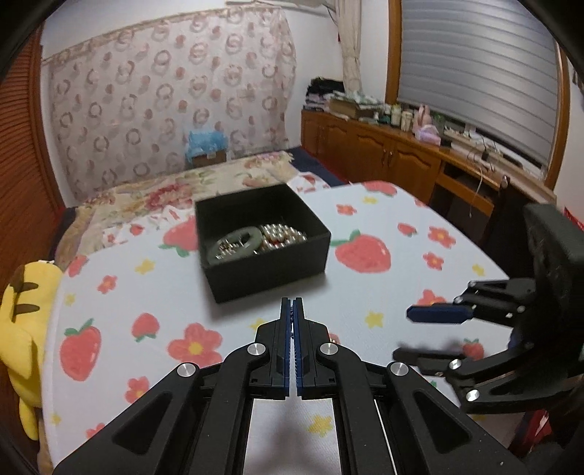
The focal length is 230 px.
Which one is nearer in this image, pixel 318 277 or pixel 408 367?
pixel 408 367

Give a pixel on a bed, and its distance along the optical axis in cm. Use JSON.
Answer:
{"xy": [175, 190], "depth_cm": 103.0}

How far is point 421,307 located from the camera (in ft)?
0.547

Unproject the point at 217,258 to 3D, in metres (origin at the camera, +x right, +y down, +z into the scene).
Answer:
(-0.085, 0.012, 0.247)

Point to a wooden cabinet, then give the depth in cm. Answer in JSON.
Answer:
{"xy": [383, 154], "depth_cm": 135.8}

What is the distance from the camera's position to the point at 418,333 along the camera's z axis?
7.68 inches

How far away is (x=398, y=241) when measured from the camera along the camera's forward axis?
30.6 cm

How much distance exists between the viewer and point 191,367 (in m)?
0.065

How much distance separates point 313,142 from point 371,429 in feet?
7.569

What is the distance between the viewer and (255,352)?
7.6 cm

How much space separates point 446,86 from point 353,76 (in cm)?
88.1

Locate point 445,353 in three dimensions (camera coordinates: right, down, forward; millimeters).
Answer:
(105, 72, 115)

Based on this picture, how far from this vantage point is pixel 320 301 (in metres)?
0.228

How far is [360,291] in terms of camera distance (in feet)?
0.781

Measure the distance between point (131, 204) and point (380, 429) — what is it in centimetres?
127.5

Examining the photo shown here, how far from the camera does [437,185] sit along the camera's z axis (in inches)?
43.53

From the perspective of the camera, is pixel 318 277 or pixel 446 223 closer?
pixel 318 277

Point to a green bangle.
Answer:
[235,245]

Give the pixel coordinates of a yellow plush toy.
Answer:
(22, 329)

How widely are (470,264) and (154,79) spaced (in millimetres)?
2183

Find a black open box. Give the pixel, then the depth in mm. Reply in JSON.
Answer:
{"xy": [261, 241], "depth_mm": 255}

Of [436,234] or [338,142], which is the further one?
[338,142]
